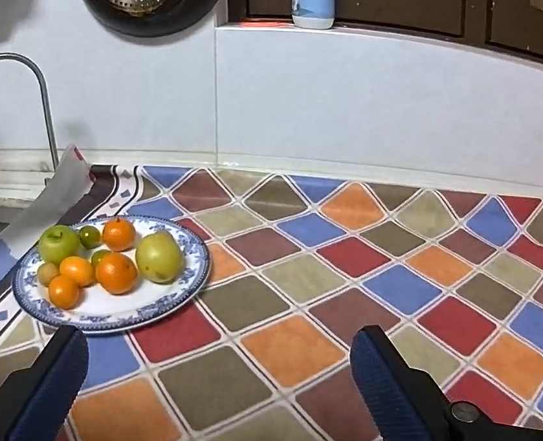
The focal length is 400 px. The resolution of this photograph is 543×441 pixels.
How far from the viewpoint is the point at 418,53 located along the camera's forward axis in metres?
0.49

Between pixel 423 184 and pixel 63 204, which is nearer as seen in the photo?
pixel 63 204

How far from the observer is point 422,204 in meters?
0.55

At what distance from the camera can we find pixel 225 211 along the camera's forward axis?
55.3 cm

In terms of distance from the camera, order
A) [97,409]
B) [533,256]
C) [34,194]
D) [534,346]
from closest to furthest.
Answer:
[97,409] < [534,346] < [533,256] < [34,194]

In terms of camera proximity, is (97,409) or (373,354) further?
(97,409)

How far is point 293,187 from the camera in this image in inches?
22.12

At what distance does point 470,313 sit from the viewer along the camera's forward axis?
37.9 cm

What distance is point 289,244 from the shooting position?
1.597 feet

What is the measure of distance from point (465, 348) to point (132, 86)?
549 mm

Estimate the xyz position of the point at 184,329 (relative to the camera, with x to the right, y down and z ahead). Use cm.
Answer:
(-7.8, 9.9, 34.6)

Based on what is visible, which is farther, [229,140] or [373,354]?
[229,140]

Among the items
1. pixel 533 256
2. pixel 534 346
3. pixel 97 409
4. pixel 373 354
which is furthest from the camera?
pixel 533 256

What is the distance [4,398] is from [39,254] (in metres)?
0.40

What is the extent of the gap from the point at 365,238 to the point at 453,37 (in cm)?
34.9

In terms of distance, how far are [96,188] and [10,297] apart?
26.7 centimetres

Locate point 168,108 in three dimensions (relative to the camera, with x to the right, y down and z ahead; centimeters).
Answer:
(-14.9, -16.5, 55.9)

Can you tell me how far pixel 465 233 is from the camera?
529mm

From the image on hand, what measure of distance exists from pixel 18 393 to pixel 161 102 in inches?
21.25

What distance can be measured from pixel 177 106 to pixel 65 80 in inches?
7.68

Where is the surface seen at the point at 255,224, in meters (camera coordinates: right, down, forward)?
(-0.021, 0.005, 0.527)

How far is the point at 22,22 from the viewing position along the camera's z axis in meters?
0.50

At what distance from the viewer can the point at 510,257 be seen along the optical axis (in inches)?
18.83
